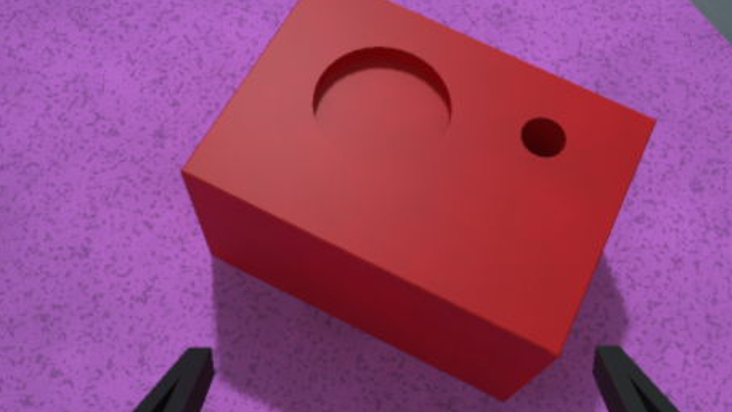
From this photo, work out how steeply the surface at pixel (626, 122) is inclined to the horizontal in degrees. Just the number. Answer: 0
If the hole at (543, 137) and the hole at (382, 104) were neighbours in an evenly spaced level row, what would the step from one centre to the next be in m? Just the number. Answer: 0.05
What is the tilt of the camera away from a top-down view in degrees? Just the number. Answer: 26
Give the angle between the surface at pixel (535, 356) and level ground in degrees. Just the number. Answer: 90
